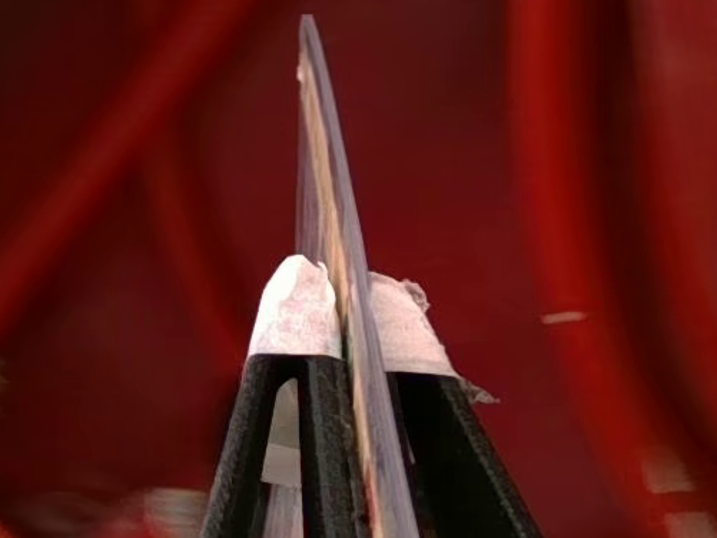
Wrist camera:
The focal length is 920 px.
Along the camera's viewing axis, the surface at (590, 298) is 249 millimetres out.
From where the picture was taken, the surface at (7, 472) is about 455 millimetres away.
Between the surface at (616, 331) and the surface at (274, 128), the one lying at greater depth is the surface at (274, 128).
The estimated depth of the surface at (521, 419) from the camera is 398 millimetres.
From where the picture was taken, the surface at (209, 289) is about 395 millimetres away.
The surface at (521, 419) and the surface at (209, 289) are 144 millimetres apart.
